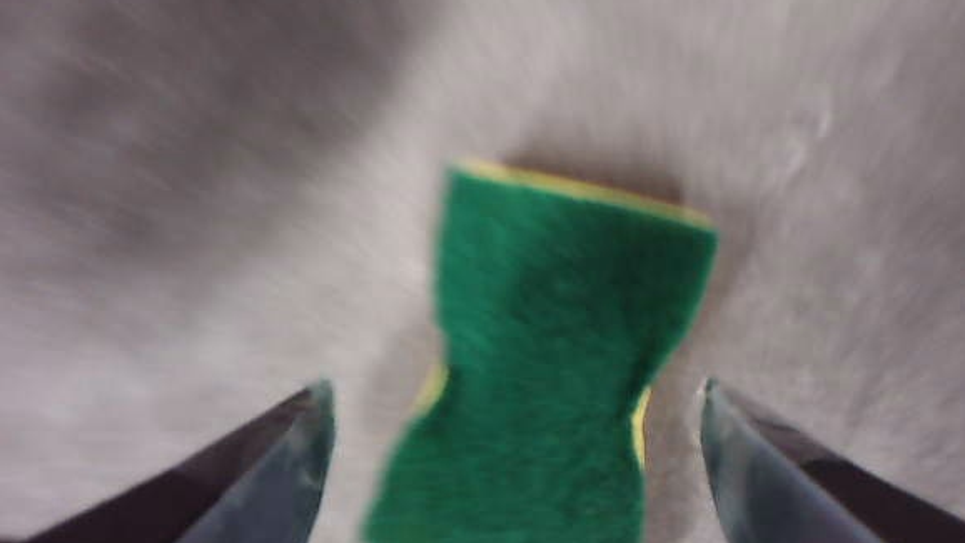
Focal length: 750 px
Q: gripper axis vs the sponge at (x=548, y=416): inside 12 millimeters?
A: no
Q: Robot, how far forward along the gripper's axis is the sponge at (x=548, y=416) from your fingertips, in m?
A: 0.035 meters
